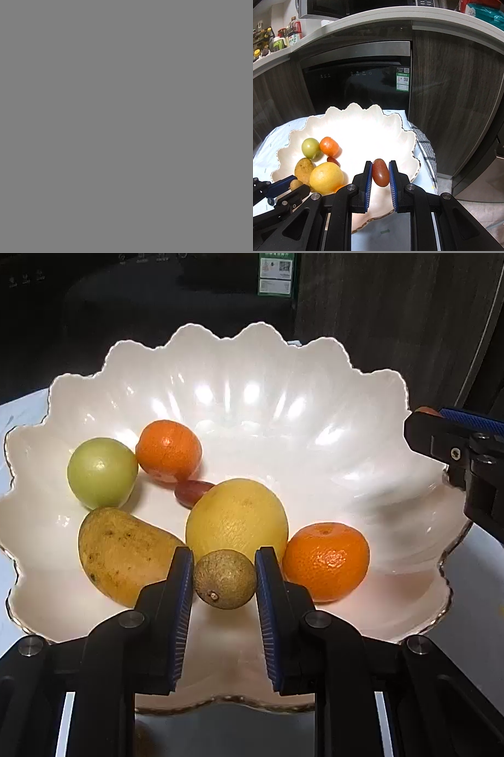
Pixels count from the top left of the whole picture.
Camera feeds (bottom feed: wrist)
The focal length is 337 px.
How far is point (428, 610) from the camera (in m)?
0.112
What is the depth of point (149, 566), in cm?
15.7
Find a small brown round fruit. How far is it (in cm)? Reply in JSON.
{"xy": [224, 580], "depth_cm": 10.2}
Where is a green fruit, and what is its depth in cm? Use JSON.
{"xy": [103, 473], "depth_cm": 19.2}
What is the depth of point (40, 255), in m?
0.349
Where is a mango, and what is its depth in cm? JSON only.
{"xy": [124, 554], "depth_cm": 16.0}
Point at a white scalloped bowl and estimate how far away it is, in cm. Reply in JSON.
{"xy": [256, 406], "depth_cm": 27.7}
